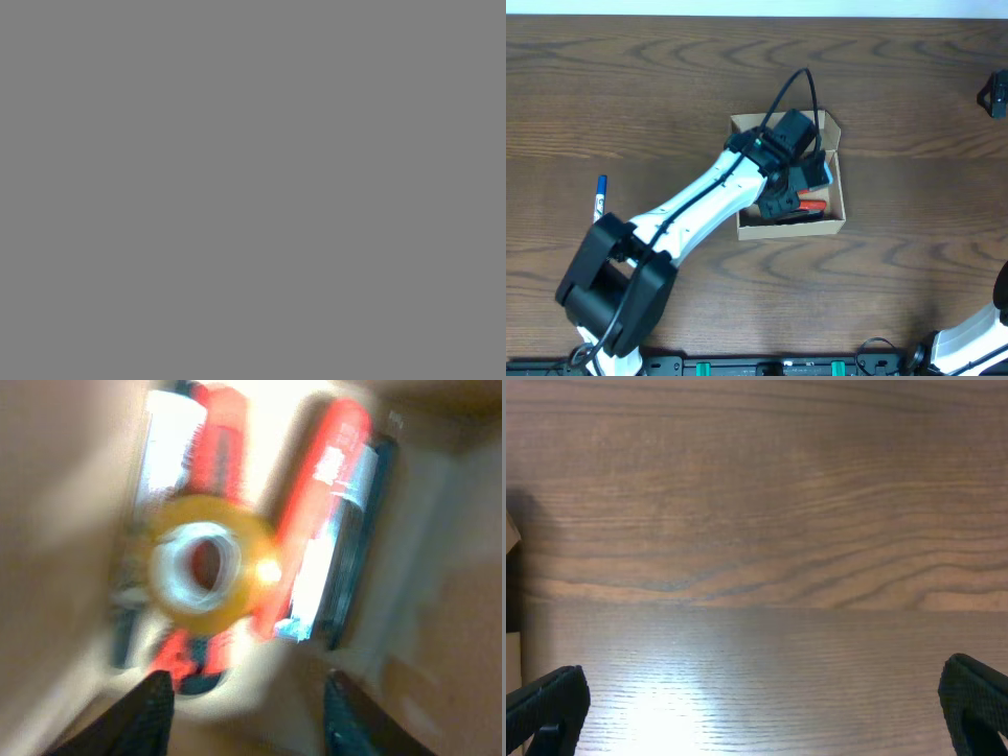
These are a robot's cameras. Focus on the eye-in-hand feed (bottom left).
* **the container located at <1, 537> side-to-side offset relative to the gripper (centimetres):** 12.6 to the left
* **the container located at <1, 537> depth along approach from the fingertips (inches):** 3.7
